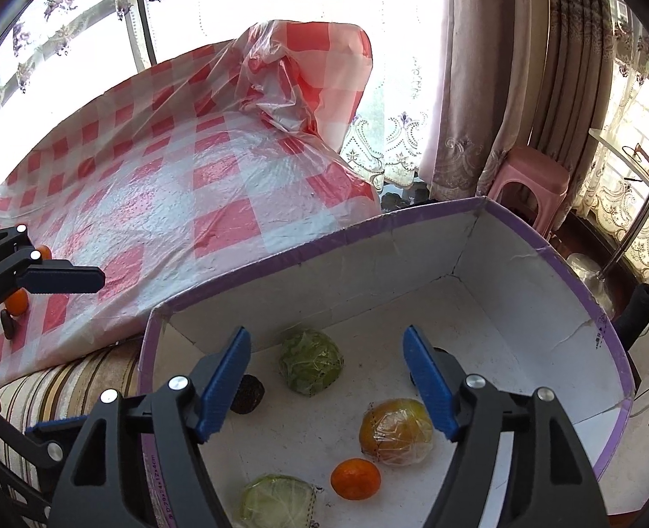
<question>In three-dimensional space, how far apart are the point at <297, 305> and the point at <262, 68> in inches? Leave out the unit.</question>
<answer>13.3</answer>
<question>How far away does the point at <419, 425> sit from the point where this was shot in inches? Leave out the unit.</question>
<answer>6.6</answer>
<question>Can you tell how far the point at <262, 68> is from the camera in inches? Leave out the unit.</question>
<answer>11.9</answer>
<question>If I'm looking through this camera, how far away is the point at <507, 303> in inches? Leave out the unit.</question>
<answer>8.7</answer>
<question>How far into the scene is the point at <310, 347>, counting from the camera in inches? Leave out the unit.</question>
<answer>8.6</answer>
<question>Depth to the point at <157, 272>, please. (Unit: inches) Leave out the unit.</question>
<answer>7.2</answer>
